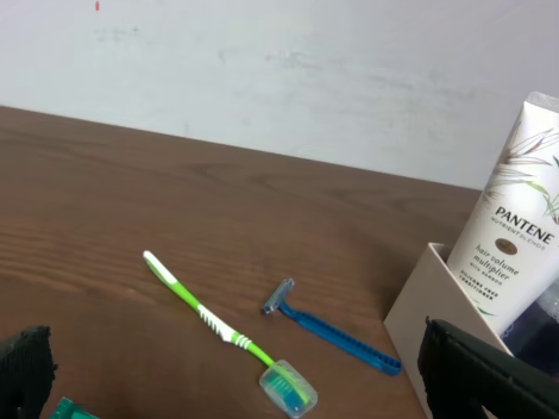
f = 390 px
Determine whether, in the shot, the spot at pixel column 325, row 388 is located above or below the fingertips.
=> In the shot, the spot at pixel column 325, row 388 is below the fingertips.
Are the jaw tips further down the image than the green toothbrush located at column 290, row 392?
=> No.
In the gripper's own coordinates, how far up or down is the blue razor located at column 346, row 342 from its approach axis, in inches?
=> The TCP, moving up or down in the end effector's frame to center on the blue razor located at column 346, row 342, needs to go 6.4 inches down.
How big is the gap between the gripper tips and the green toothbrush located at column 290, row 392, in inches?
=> Roughly 7.5 inches.
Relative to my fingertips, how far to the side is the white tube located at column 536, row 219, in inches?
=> Close to 7.2 inches to the right.
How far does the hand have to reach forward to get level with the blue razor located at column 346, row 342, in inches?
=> I'd say 6.3 inches.
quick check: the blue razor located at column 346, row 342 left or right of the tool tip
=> I'm going with right.
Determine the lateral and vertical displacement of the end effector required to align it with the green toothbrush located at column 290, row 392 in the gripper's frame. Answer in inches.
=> It's 1.6 inches to the right and 6.0 inches down.
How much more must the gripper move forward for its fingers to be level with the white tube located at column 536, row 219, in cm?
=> Looks like 13.1 centimetres.
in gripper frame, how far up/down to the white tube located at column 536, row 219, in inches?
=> The gripper's vertical error to the white tube located at column 536, row 219, expressed in its own frame, is 1.4 inches down.
